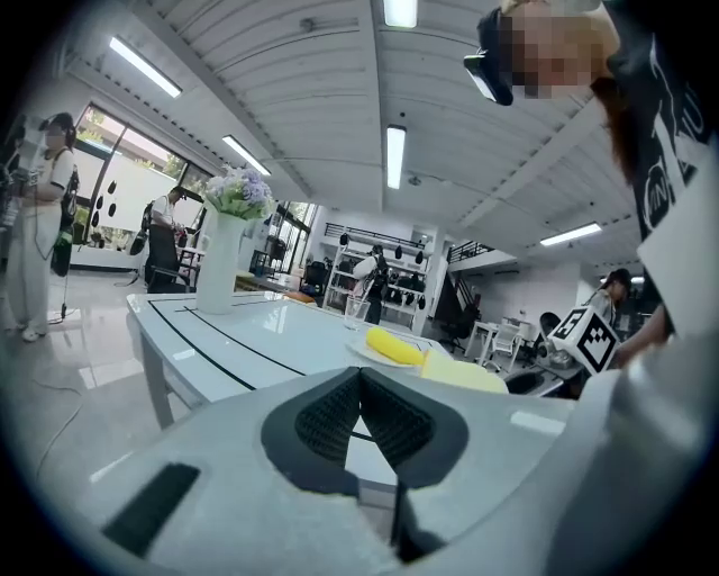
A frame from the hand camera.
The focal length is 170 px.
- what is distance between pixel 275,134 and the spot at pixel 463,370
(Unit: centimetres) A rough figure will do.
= 351
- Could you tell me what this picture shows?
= A fisheye view over a gripper's dark jaws shows a white table with a vase of flowers and a plate with something yellow on it, in a bright workshop where several people are standing around.
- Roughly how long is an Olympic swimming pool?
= 50 metres
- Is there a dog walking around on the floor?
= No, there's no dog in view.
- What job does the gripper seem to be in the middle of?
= It seems to be practising handling things on a tabletop, though it isn't holding anything yet.
